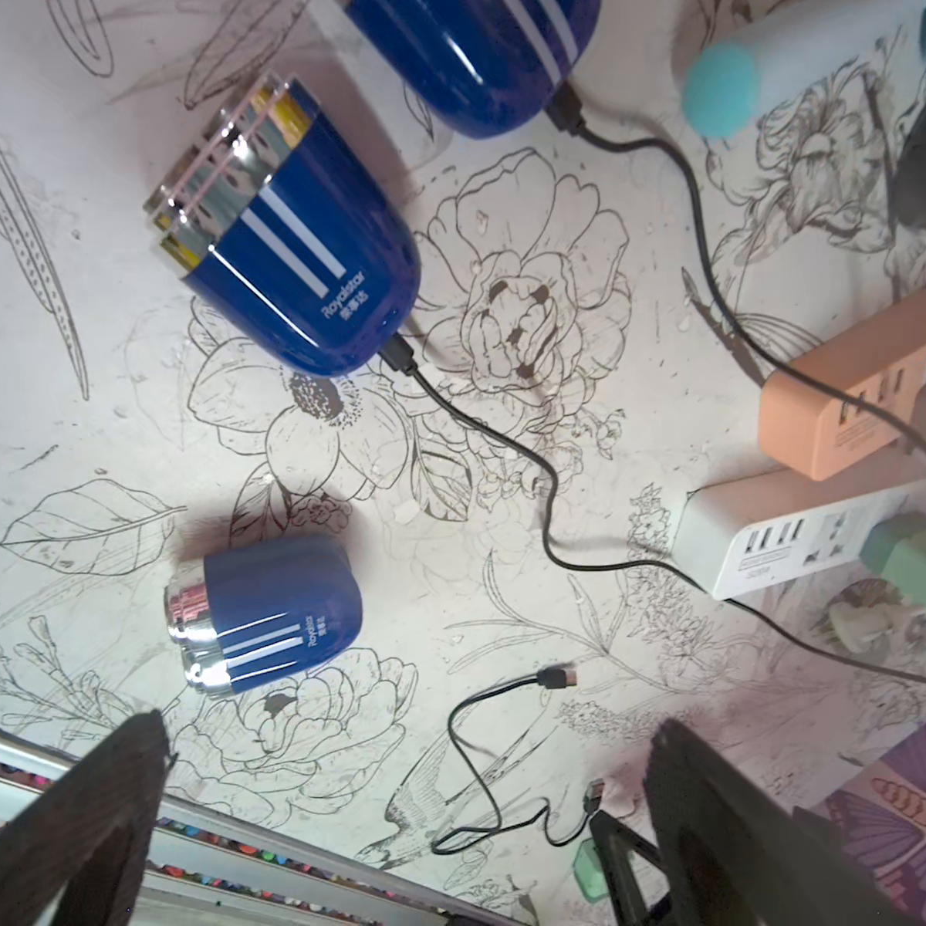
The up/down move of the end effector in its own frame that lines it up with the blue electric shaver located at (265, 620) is 1.8 inches down.
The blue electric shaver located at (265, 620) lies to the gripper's left.
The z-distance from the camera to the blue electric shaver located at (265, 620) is 7.3 inches.
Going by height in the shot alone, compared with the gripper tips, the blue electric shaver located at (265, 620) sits higher.
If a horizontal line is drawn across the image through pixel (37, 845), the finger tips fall above it.
